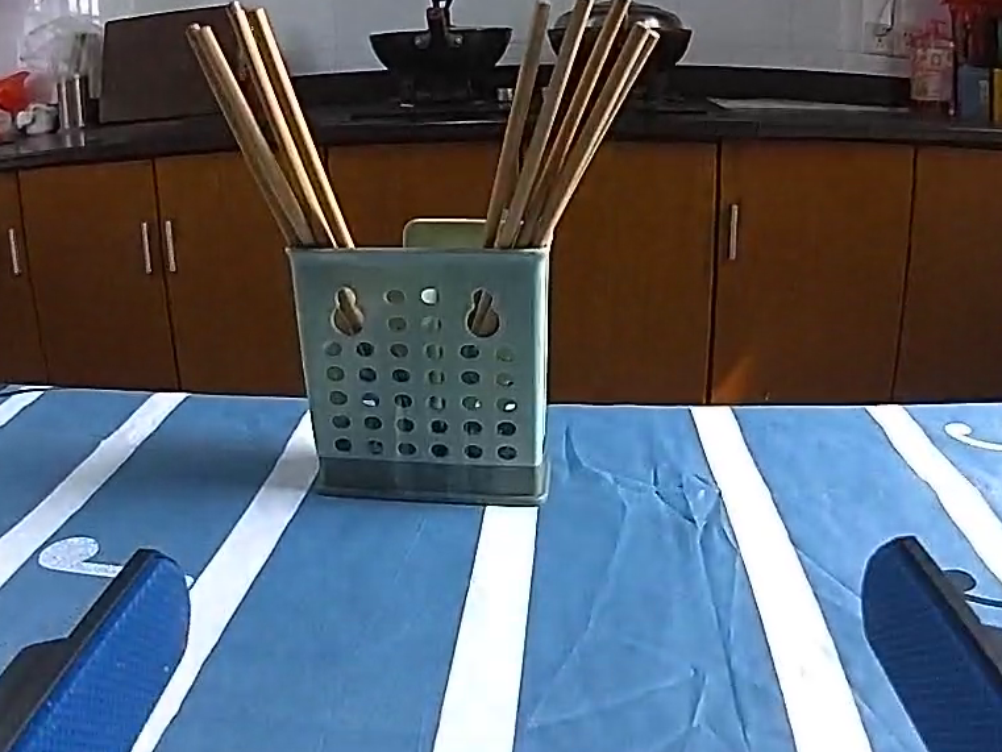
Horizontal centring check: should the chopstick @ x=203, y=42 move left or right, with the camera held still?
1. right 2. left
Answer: 1
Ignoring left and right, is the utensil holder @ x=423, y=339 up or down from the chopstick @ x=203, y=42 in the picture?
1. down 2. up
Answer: 1
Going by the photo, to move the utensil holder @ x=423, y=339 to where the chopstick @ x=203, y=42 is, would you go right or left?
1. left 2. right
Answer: 1
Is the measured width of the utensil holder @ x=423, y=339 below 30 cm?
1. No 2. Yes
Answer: 2
